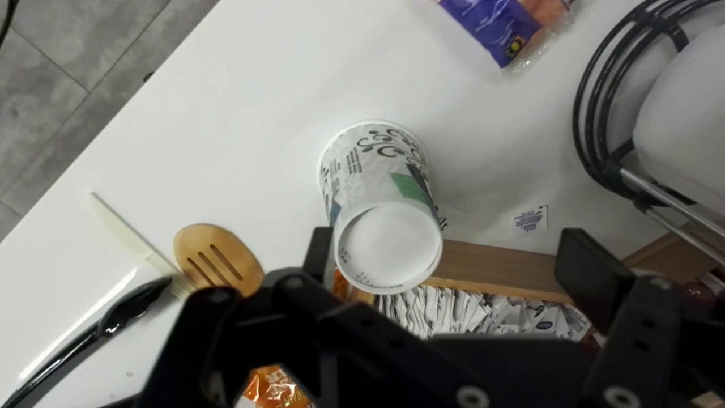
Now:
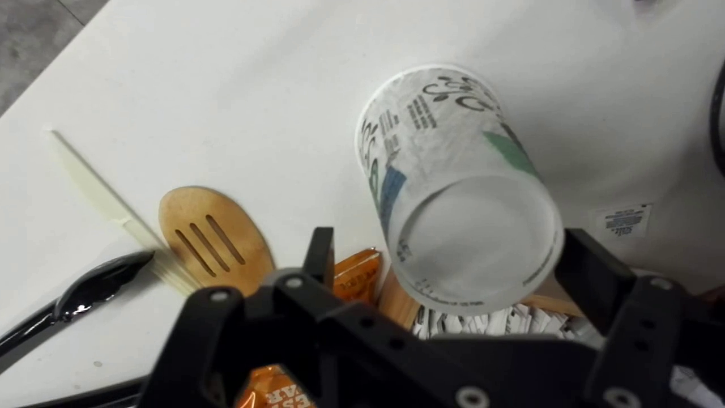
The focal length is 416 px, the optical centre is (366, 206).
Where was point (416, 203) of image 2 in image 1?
[345, 224]
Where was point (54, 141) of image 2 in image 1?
[92, 200]
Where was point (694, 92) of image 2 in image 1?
[558, 123]
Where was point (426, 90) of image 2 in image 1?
[359, 143]
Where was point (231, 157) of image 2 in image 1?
[226, 200]
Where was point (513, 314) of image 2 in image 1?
[442, 295]
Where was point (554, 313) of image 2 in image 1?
[473, 292]
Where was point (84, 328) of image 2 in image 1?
[120, 343]
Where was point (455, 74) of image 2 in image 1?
[382, 127]
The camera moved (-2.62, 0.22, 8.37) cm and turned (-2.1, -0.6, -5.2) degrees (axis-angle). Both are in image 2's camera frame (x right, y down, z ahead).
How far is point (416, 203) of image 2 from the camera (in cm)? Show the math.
Match in image 1: (345, 224)
Lens distortion: small
With the camera's turn undone = (345, 224) rotated by (2.1, 0.6, 5.2) degrees = (349, 207)
Disparity in x = 349 - 416 = -67 px
Pixels from centre = 349 - 366 = -17 px
Depth = (focal length · move right - pixels from centre · move ahead) / disparity = (416 · (-2.62) - (-17) · 8.37) / (-67) = (-1089.92 - (-142.29)) / (-67) = -947.63 / (-67) = 14.1 cm
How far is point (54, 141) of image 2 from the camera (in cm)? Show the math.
Match in image 1: (92, 200)
Lens distortion: small
With the camera's turn undone = (92, 200) rotated by (2.1, 0.6, 5.2) degrees = (100, 160)
Disparity in x = 100 - 54 = 46 px
Pixels from centre = 100 - 366 = -266 px
Depth = (focal length · move right - pixels from centre · move ahead) / disparity = (416 · (-2.62) - (-266) · 8.37) / 46 = (-1089.92 - (-2226.42)) / 46 = 1136.5 / 46 = 24.7 cm
